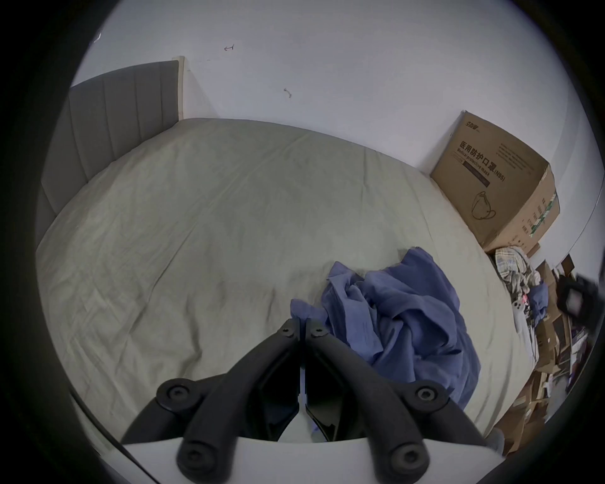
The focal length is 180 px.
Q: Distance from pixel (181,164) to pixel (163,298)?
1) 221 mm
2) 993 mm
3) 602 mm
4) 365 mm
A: 4) 365 mm
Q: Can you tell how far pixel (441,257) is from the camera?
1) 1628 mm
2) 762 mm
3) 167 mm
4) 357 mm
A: 4) 357 mm
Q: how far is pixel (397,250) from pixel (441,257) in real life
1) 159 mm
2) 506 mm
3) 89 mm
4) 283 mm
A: 1) 159 mm
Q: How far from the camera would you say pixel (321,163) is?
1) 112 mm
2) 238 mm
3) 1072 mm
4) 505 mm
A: 4) 505 mm
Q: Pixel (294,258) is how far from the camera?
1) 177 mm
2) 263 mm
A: 2) 263 mm
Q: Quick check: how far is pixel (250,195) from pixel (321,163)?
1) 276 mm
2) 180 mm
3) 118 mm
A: 1) 276 mm
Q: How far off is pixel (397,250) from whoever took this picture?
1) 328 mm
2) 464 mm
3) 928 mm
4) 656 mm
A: 1) 328 mm
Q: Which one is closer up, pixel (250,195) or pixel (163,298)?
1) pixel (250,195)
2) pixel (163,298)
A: 2) pixel (163,298)
